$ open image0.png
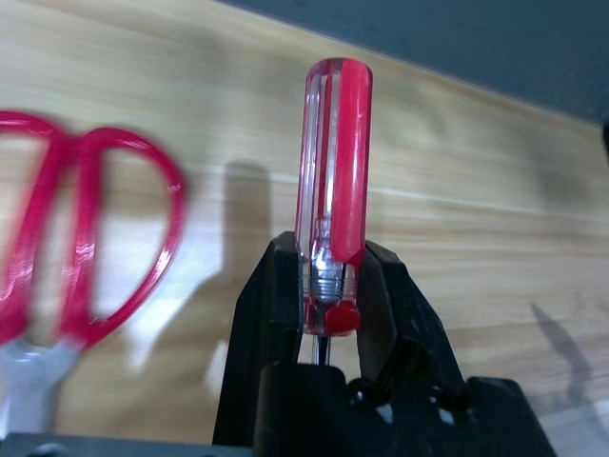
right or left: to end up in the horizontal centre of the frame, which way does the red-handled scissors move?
right
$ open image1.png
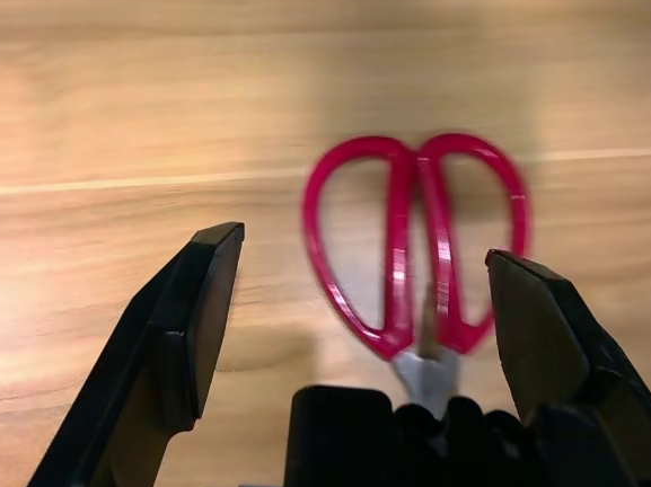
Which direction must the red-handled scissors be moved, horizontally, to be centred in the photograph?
left
